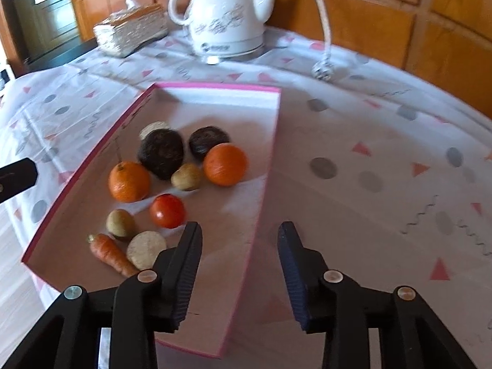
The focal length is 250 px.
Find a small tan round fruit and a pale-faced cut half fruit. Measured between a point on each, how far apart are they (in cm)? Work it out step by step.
Small tan round fruit: at (186, 176), depth: about 22.3 cm
Pale-faced cut half fruit: at (146, 249), depth: about 17.0 cm
Offset in the image plane: about 5.5 cm
Depth offset = 22.3 - 17.0 = 5.3 cm
Total distance = sqrt(offset in the image plane^2 + depth offset^2) = sqrt(5.5^2 + 5.3^2) = 7.6 cm
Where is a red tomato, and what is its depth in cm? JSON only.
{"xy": [168, 211], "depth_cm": 19.7}
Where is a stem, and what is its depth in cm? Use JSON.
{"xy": [119, 166], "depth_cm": 21.5}
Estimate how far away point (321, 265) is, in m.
0.082
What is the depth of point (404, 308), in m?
0.055
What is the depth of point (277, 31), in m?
0.496
